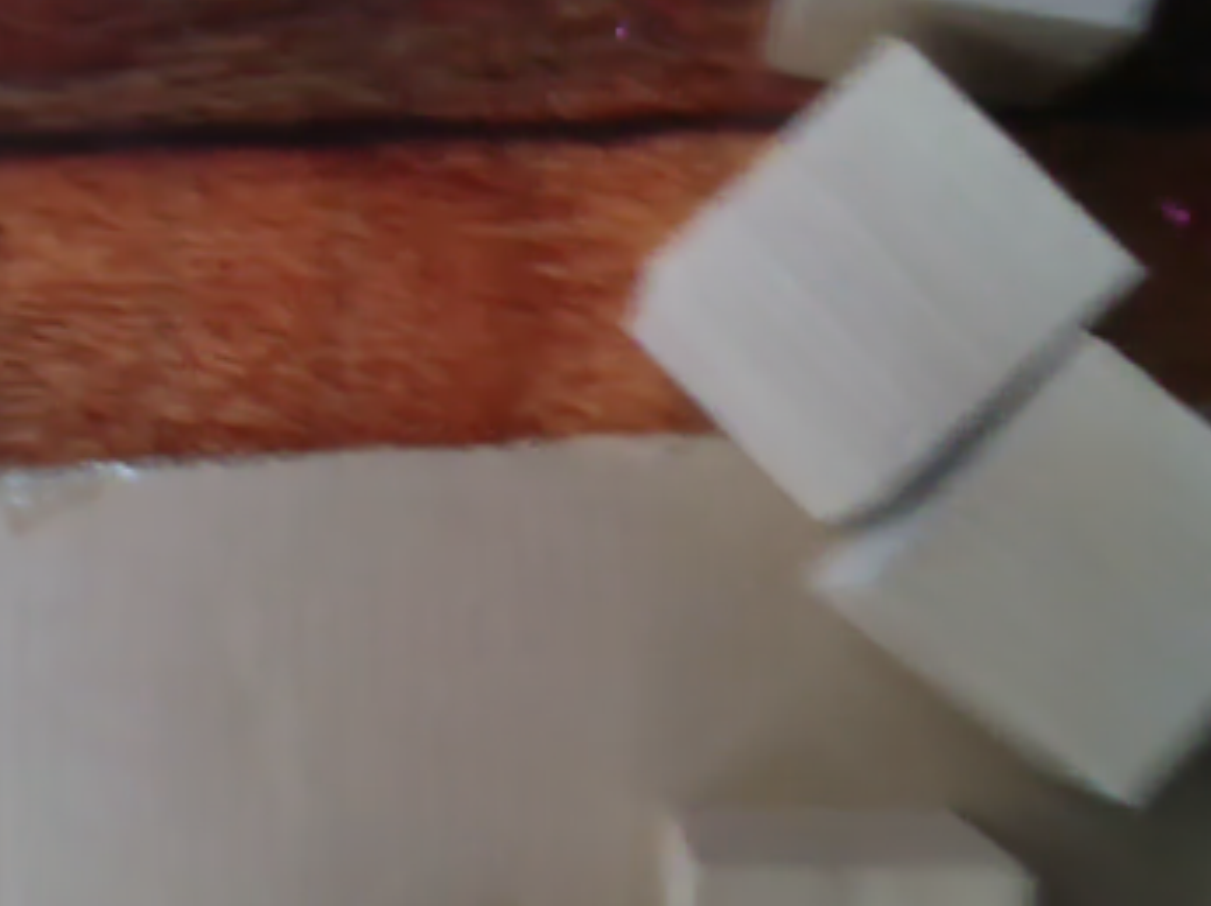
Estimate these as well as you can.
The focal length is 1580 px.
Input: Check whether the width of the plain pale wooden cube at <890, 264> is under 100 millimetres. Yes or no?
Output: Yes
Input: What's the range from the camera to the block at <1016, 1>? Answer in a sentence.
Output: The z-distance from the camera to the block at <1016, 1> is 281 millimetres.
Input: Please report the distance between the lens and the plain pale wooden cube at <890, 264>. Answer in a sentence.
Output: The plain pale wooden cube at <890, 264> appears at a camera distance of 282 millimetres.
